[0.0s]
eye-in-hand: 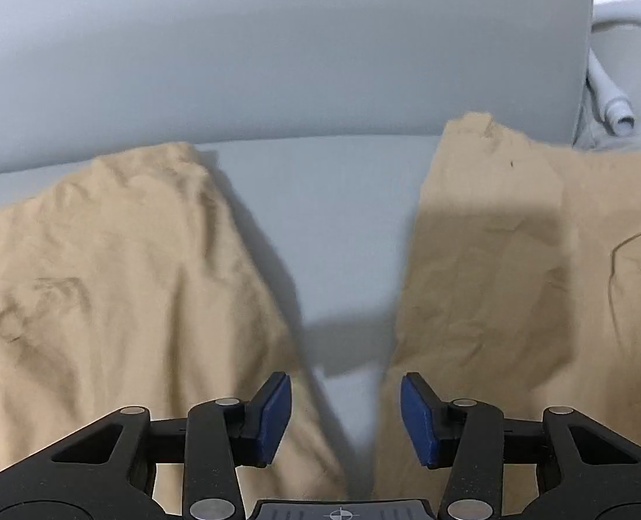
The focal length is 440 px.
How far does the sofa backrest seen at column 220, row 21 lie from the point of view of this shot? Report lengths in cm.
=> 28.2 cm.
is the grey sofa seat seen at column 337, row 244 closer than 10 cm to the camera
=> No.
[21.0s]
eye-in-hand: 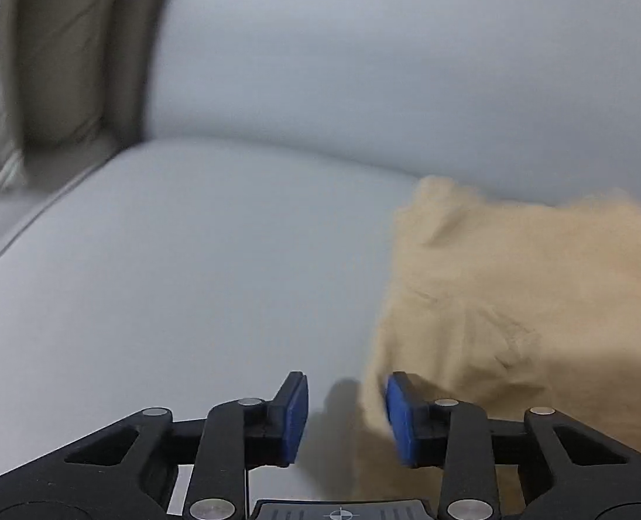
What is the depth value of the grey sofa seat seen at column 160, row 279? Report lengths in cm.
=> 25.5 cm.
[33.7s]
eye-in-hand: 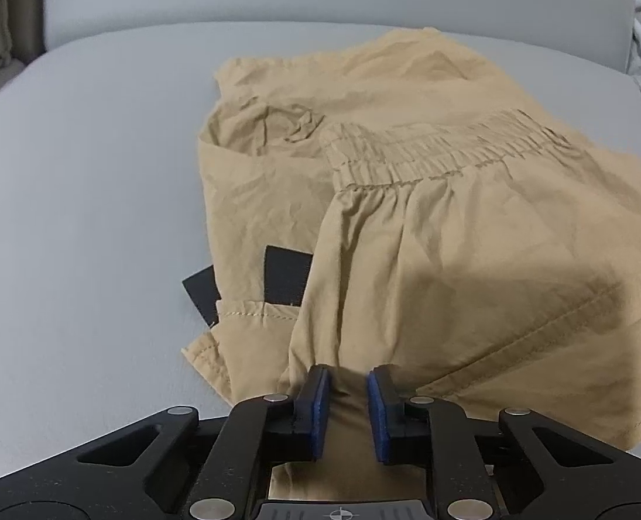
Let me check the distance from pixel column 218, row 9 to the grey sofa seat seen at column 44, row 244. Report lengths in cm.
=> 40.9 cm.
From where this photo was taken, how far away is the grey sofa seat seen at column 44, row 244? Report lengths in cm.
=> 24.4 cm.
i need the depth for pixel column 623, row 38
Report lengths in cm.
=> 46.6 cm.
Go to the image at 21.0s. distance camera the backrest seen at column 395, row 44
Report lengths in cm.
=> 34.6 cm.
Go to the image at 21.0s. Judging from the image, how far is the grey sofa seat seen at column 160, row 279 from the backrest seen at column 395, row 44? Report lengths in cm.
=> 27.3 cm.
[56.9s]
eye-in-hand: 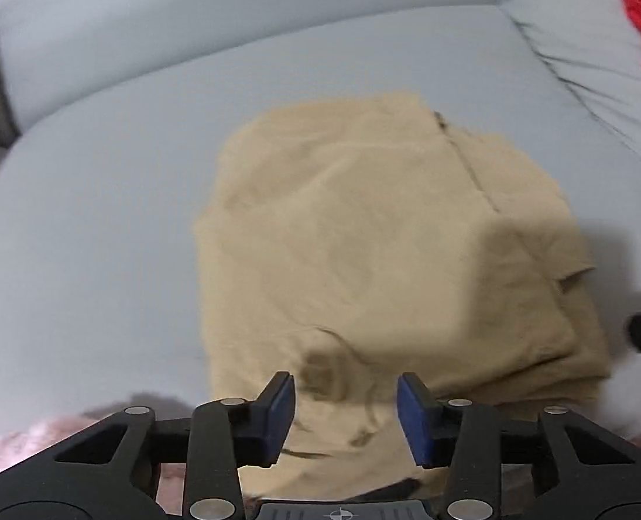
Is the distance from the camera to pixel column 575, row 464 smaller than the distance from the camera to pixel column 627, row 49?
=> Yes.
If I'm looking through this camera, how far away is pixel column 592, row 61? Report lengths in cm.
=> 40.3 cm.
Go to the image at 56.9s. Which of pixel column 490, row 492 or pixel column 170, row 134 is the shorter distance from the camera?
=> Pixel column 490, row 492.
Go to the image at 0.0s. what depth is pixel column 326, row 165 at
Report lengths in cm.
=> 26.4 cm.
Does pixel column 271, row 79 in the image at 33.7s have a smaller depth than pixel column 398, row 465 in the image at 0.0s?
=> No.
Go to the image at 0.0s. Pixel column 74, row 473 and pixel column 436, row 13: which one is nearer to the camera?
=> Pixel column 74, row 473.
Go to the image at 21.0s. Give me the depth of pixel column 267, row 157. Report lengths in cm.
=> 36.7 cm.
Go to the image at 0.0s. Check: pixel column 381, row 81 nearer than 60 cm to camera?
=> Yes.
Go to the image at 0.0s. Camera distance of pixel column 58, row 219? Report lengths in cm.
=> 22.9 cm.
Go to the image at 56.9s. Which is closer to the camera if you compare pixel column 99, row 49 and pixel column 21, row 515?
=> Pixel column 21, row 515.
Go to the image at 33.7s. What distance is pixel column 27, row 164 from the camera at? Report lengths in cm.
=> 29.8 cm.
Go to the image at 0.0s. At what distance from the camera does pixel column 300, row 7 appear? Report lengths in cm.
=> 28.1 cm.
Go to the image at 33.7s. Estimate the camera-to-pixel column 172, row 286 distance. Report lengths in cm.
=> 22.8 cm.
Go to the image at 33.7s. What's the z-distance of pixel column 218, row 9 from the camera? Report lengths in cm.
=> 49.7 cm.
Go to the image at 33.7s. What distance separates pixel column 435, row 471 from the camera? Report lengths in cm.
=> 6.9 cm.
